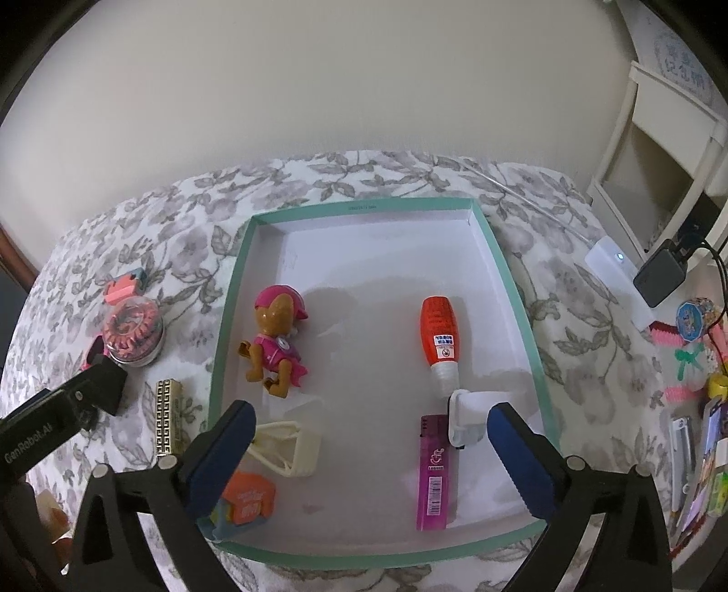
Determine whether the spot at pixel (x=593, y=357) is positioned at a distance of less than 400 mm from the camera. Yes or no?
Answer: Yes.
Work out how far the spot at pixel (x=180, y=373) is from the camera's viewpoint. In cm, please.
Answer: The spot at pixel (x=180, y=373) sits about 20.9 cm away.
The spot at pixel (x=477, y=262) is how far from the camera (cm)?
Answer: I'd say 24.9 cm.
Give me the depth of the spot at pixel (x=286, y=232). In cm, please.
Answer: About 27.7 cm from the camera.
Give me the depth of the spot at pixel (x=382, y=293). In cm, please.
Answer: The camera is 23.5 cm from the spot at pixel (x=382, y=293).
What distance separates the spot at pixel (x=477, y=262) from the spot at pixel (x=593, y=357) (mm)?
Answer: roughly 148 mm
